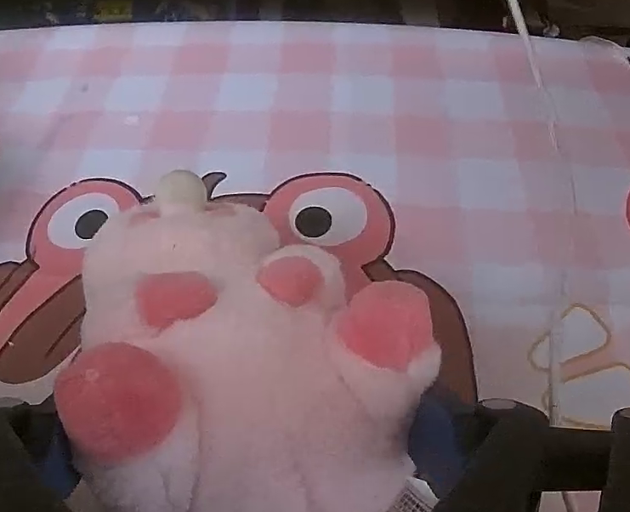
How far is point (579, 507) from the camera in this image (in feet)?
0.525

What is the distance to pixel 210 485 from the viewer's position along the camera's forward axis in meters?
0.105

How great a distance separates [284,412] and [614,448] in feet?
0.187

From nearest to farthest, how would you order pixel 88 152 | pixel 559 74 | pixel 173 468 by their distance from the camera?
pixel 173 468 → pixel 88 152 → pixel 559 74

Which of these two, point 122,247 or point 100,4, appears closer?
point 122,247

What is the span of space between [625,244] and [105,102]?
0.239 metres

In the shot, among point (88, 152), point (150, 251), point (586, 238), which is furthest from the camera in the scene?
point (88, 152)

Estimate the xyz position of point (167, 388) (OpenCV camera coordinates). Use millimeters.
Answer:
(-25, 23, 104)

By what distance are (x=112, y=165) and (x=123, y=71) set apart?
0.067m

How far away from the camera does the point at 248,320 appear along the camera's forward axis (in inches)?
4.62

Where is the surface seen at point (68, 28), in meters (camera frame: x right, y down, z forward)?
(-0.139, -0.130, 0.326)

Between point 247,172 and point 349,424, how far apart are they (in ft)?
0.523

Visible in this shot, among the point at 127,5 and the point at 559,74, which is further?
the point at 127,5

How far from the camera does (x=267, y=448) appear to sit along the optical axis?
10.8 cm

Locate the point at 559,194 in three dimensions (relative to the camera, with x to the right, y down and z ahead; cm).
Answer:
(10.1, -2.4, 24.6)

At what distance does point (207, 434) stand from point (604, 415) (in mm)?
143

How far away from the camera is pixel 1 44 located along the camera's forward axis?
0.320 metres

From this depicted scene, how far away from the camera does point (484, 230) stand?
23.6 cm

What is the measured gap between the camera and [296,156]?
0.852 ft

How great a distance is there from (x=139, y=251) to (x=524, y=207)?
0.161 meters

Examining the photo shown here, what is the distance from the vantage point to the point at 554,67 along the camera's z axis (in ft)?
0.971

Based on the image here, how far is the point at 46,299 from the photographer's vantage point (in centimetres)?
21.8

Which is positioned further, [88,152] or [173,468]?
[88,152]
